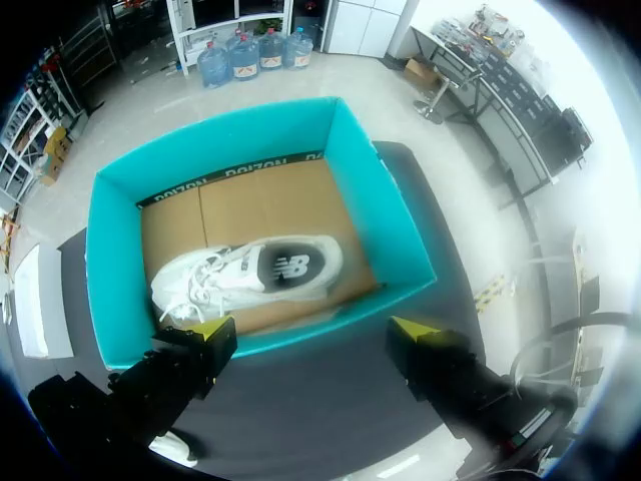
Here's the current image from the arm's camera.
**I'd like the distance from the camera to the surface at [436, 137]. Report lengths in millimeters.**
1612 mm

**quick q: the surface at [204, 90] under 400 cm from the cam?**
yes

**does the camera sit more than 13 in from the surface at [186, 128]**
no

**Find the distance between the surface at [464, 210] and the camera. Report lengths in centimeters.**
141.5 cm

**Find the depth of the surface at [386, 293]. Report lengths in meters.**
0.258 m

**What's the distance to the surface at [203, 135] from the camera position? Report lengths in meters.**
0.247 m

